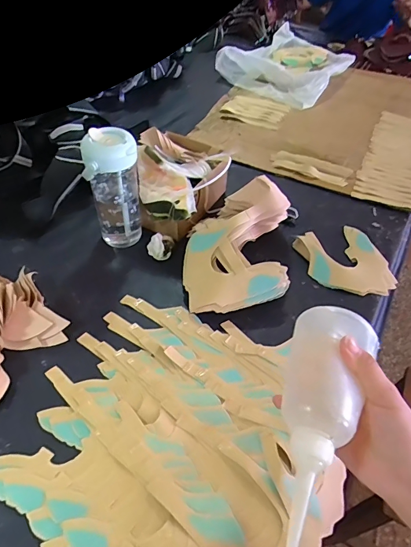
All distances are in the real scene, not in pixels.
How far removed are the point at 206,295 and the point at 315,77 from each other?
92.4cm

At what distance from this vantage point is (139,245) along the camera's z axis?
2.510 ft

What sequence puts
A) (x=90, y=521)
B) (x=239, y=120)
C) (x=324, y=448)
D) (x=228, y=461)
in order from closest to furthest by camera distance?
1. (x=324, y=448)
2. (x=90, y=521)
3. (x=228, y=461)
4. (x=239, y=120)

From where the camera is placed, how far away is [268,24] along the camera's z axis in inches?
64.82

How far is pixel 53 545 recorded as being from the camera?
0.43m

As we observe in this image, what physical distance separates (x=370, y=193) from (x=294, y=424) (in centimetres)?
75.6

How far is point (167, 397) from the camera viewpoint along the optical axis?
1.801 ft

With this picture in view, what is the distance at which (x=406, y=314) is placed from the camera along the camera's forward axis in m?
1.72

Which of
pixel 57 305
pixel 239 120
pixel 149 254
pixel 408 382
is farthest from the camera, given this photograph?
pixel 239 120

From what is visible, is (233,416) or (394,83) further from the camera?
(394,83)

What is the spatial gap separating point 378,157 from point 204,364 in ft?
2.41

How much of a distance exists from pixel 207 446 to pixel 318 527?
0.16 meters

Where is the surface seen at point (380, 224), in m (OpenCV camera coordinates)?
(0.375, -0.105, 0.832)

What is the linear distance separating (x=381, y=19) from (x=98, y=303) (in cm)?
174.2

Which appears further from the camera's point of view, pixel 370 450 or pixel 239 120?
pixel 239 120

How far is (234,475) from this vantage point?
48.3 centimetres

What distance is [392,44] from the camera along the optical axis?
5.003ft

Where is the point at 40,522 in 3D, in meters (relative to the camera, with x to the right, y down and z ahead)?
(-0.189, 0.285, 0.443)

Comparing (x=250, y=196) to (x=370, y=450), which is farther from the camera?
(x=250, y=196)

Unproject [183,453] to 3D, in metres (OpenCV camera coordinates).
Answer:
(-0.029, 0.233, 0.499)

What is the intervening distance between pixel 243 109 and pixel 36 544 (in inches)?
43.66

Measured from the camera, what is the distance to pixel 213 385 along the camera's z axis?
568 millimetres

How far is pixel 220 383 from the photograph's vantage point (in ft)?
1.87
